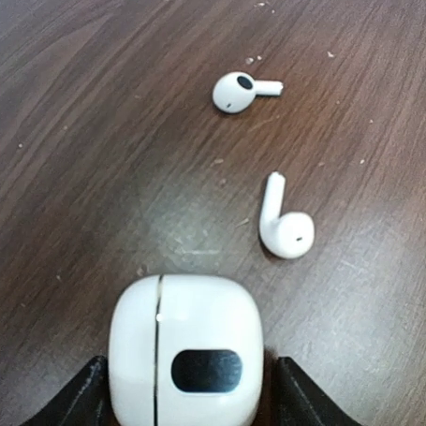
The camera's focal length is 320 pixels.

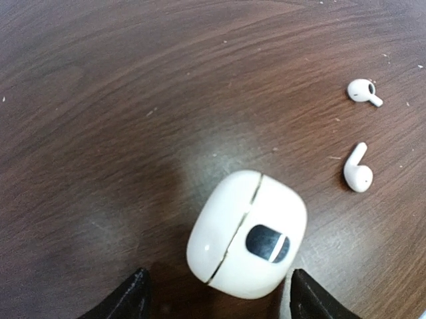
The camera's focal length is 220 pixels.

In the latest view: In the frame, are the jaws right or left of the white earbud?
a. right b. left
b

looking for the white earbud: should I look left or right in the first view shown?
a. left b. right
b

